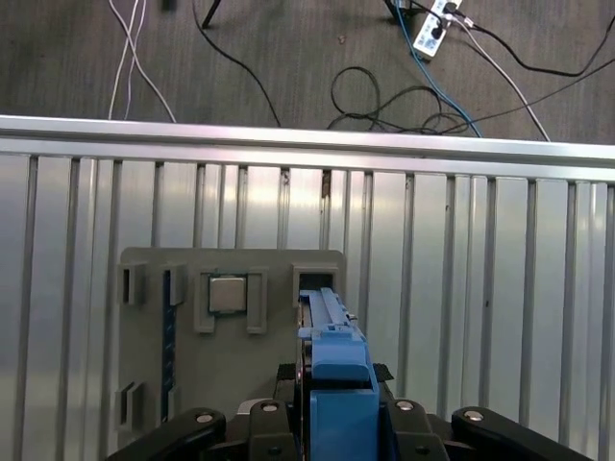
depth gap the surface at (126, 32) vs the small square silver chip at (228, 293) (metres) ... 0.87
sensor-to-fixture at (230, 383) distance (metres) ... 0.35
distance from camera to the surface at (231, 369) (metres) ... 0.35
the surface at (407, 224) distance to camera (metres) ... 0.37
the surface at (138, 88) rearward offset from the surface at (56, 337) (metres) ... 0.86
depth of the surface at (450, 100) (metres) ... 1.23
